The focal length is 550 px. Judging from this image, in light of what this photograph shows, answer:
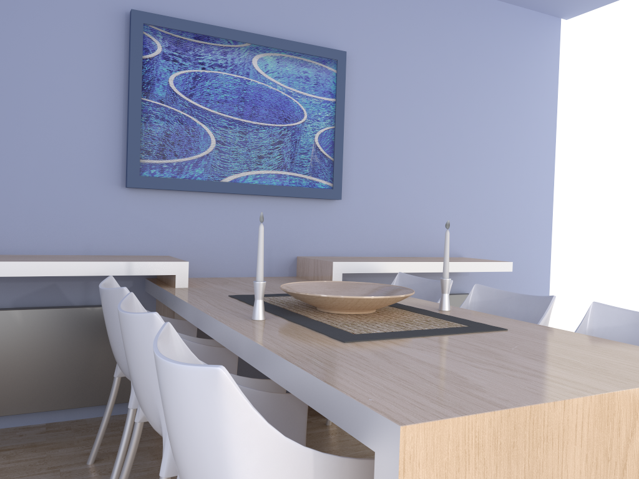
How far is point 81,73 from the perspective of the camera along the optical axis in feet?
9.10

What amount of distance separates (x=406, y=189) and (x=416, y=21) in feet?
3.68

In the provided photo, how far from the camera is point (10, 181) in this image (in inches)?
104

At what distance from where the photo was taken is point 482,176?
3979mm

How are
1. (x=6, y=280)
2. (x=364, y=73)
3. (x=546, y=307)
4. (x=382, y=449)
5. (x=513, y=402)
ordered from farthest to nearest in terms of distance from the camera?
(x=364, y=73) > (x=6, y=280) > (x=546, y=307) > (x=513, y=402) > (x=382, y=449)

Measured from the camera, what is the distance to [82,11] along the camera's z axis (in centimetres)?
277

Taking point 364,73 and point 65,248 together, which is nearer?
point 65,248

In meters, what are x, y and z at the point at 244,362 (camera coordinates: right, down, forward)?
(-0.43, 0.71, 3.22)

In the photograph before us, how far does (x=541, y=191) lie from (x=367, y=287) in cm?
259

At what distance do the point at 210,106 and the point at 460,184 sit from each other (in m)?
1.85

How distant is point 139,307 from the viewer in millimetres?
1810

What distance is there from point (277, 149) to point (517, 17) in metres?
2.23

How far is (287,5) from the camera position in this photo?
3.26 meters

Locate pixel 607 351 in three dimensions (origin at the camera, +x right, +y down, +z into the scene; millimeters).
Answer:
(765, 297, 1469)

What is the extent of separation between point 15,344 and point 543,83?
12.8ft

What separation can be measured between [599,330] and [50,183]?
2508 mm

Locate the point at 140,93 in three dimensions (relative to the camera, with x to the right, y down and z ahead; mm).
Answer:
(-916, -750, 2835)

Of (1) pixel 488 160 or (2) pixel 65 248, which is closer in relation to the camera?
(2) pixel 65 248

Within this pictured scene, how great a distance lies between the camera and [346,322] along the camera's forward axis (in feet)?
5.85

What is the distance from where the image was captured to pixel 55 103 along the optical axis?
272cm

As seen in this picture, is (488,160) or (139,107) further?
(488,160)

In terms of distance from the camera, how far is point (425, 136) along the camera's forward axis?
12.3 ft

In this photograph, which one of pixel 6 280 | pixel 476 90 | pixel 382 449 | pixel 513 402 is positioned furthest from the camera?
pixel 476 90
